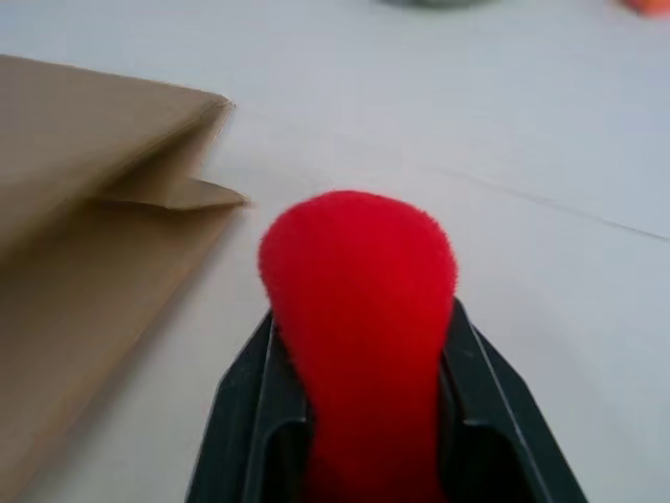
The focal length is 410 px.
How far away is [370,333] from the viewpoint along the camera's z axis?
6.0 cm

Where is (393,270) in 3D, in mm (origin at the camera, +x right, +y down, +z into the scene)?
(10, 3, 63)

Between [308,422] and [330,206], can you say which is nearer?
[308,422]

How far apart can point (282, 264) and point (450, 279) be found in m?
0.029

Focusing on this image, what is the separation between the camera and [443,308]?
2.57 inches

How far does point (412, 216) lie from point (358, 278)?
19mm

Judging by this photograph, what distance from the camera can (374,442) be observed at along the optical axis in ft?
0.193

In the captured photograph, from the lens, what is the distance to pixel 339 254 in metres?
0.065

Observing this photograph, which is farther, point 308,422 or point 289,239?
point 289,239

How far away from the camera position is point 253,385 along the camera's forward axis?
61 millimetres

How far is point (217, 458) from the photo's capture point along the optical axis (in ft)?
0.175

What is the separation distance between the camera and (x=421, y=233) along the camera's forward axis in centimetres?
7.0

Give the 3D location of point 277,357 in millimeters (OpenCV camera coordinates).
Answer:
(-8, 16, 64)

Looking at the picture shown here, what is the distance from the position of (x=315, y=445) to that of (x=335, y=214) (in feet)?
0.124

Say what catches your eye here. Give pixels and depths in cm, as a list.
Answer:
- red plush toy (356,282): 6.2 cm

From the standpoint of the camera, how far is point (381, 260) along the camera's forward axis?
0.063m
